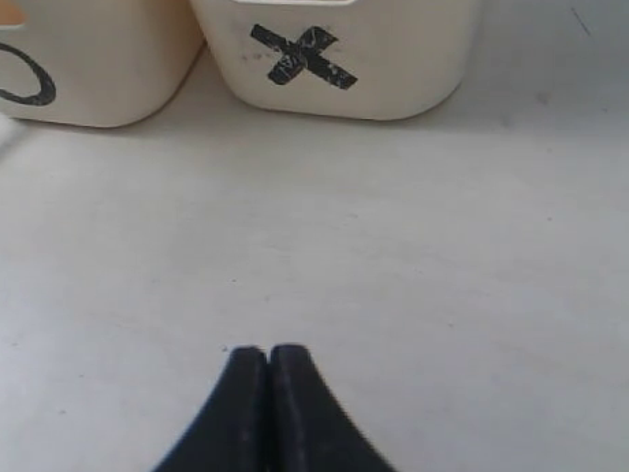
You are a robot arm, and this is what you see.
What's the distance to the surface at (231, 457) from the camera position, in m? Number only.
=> 0.081
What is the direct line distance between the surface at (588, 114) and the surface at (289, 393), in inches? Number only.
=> 13.3
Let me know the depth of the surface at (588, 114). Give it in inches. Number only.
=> 15.1
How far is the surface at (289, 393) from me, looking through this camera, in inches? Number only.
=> 3.8
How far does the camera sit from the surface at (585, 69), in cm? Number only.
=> 40.4
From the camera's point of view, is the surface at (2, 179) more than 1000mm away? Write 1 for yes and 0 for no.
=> 0
